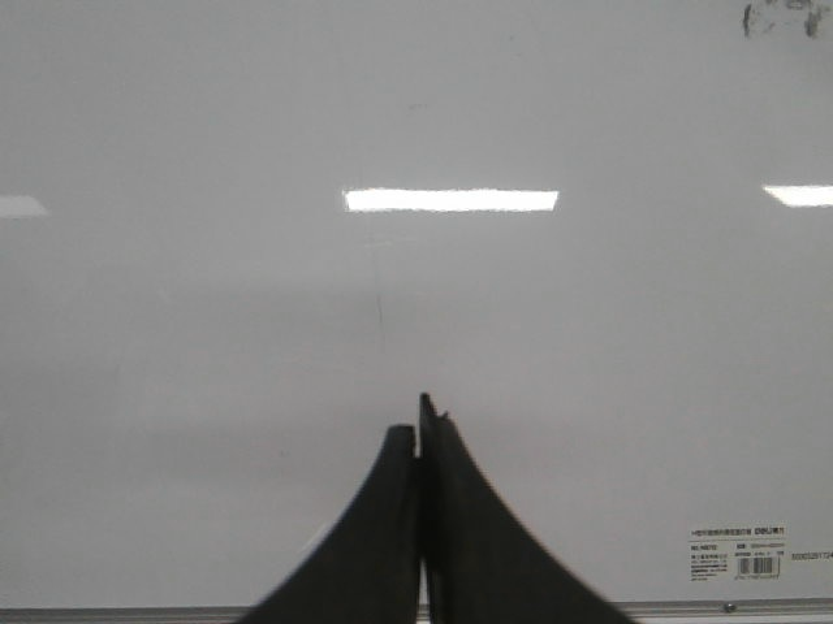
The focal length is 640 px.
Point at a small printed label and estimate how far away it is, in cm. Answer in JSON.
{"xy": [730, 553], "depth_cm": 32.4}
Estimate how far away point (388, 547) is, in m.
0.075
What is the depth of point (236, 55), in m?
0.298
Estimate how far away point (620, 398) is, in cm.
31.6
